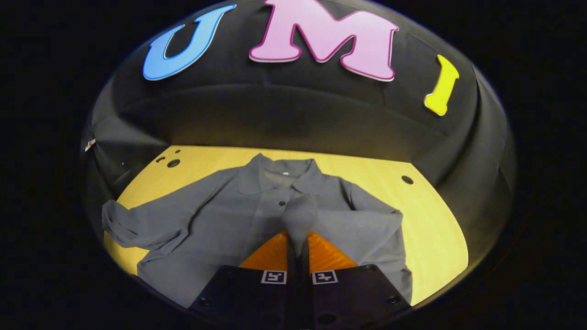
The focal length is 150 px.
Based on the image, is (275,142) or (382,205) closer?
(382,205)

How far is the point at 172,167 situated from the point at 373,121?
688 millimetres

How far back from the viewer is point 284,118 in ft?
1.295

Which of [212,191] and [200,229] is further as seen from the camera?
[212,191]

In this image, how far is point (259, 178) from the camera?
0.368 metres

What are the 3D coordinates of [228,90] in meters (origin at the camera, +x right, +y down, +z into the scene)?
(-0.174, -0.234, 0.310)

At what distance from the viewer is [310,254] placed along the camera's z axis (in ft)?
0.305

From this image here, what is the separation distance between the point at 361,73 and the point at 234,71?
0.314 metres

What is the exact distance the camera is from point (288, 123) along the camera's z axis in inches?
16.16

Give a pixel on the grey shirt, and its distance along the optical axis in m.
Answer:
(220, 220), 0.253 m

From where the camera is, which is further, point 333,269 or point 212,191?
point 212,191

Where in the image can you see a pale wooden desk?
(431, 229)

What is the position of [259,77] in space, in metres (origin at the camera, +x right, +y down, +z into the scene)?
(-0.084, -0.255, 0.287)

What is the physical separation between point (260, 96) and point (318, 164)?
0.949ft

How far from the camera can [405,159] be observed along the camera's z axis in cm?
53.4

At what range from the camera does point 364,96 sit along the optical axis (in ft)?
1.056

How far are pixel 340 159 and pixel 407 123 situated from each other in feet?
0.986

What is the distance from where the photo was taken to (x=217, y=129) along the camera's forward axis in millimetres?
418

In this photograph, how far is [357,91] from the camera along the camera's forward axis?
0.313 metres
